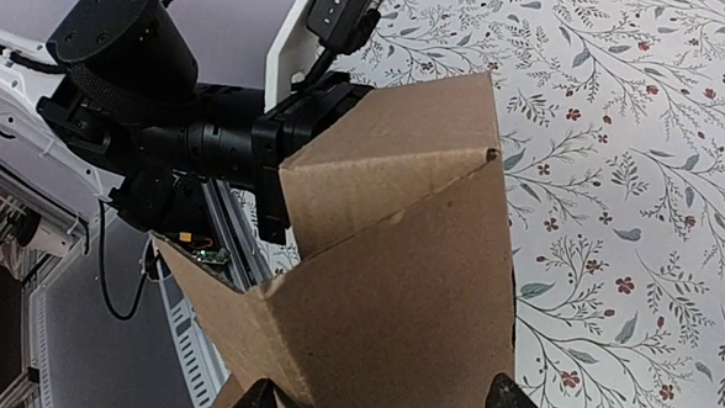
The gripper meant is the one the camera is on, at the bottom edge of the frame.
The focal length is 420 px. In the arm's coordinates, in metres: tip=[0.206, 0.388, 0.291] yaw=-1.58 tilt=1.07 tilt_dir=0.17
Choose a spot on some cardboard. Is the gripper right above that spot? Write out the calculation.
Cardboard: pixel (380, 340)
Where the gripper would land: (380, 397)
Offset right in the picture ≈ 0.005 m
Offset up in the picture ≈ 0.012 m
Picture right, in the arm's axes = (cos(yaw), sin(yaw)) = (cos(-1.58), sin(-1.58)) = (-0.009, -1.000)
Picture up, in the arm's axes = (-sin(yaw), cos(yaw)) = (1.000, -0.009)
Move = offset right * picture right + offset up * picture up = 0.005 * (-0.009, -1.000) + 0.012 * (1.000, -0.009) = (0.012, -0.005) m
Goal = tip + move = (0.206, 0.388) + (0.012, -0.005) = (0.218, 0.383) m
Distance to move = sqrt(0.012^2 + (-0.005)^2) = 0.013 m
Lined up (within 0.02 m)? 0.013 < 0.02, so yes
